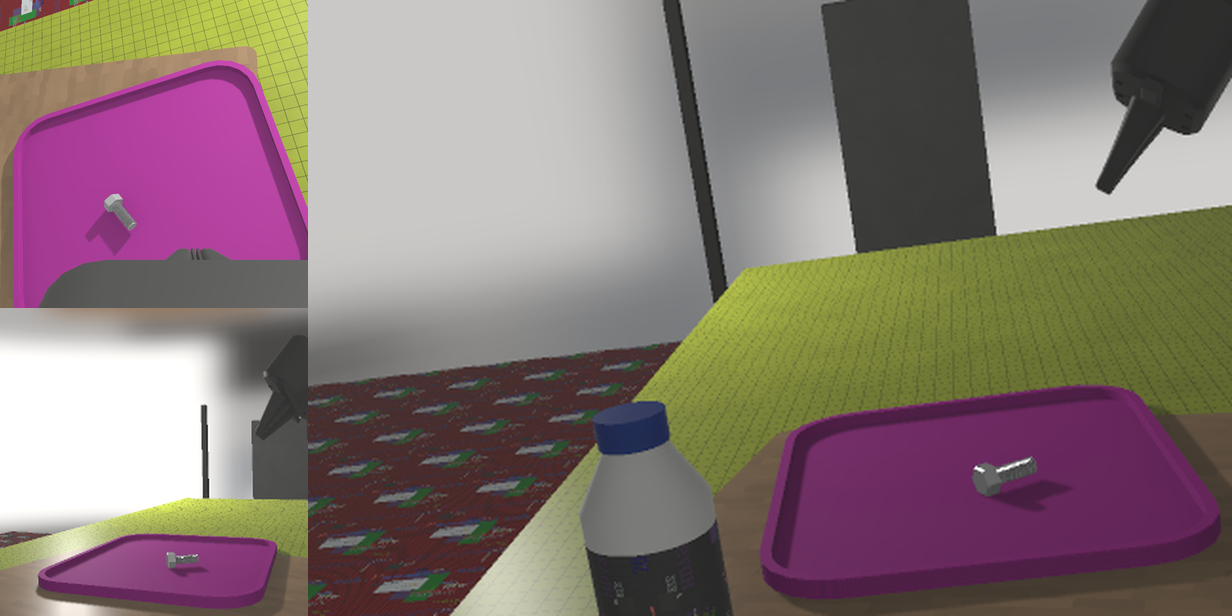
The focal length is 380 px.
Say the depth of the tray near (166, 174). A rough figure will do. Approx. 354 millimetres.
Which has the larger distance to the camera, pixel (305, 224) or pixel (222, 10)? Pixel (222, 10).
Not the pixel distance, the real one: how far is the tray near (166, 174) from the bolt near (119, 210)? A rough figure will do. Approx. 56 millimetres.
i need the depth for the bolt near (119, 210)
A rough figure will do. Approx. 338 millimetres.
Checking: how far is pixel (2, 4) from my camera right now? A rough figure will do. Approx. 2044 millimetres.
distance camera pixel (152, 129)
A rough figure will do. Approx. 378 millimetres.
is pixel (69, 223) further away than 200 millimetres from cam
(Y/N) Y.
